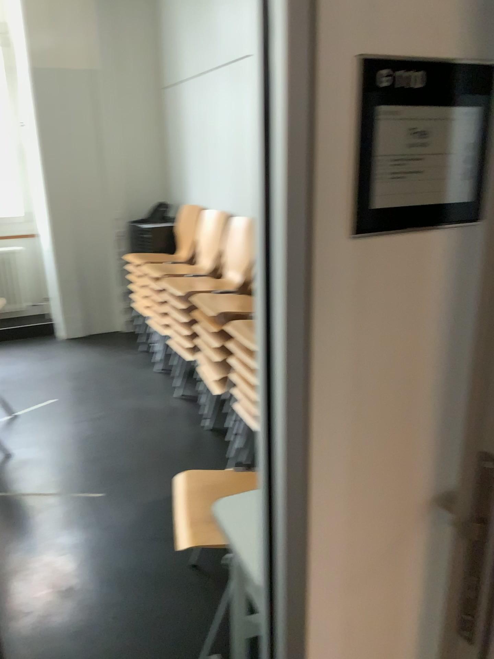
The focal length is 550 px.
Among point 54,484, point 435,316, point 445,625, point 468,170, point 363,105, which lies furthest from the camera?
point 54,484

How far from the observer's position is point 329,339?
0.76 metres

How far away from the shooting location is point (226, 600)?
2.04m

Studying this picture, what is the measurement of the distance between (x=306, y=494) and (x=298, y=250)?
0.37 metres

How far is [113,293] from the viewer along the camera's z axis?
2.33 m

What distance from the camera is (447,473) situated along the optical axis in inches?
35.1

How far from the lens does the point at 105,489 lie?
2.75 m

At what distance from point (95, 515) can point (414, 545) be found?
6.57ft

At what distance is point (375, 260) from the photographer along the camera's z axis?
75 centimetres

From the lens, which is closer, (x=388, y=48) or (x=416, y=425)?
(x=388, y=48)

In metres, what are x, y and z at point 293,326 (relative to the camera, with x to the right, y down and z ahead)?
(0.06, 0.01, 0.72)

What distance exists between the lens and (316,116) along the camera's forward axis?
25.7 inches

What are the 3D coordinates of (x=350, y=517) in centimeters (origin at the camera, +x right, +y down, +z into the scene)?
(16, 31, 86)

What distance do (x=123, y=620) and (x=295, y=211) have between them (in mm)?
1868

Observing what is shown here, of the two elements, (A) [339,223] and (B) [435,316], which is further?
(B) [435,316]

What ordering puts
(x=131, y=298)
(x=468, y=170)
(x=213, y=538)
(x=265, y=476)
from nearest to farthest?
1. (x=468, y=170)
2. (x=265, y=476)
3. (x=213, y=538)
4. (x=131, y=298)

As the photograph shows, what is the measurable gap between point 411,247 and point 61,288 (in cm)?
166

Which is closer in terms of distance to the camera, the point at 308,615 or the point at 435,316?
the point at 435,316

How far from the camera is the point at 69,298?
2.18 metres

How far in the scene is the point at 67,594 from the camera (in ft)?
6.93

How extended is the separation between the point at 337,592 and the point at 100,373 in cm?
163

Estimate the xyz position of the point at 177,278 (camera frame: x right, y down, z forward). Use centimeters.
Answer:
(-28, -18, 228)

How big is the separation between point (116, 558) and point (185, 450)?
0.58m
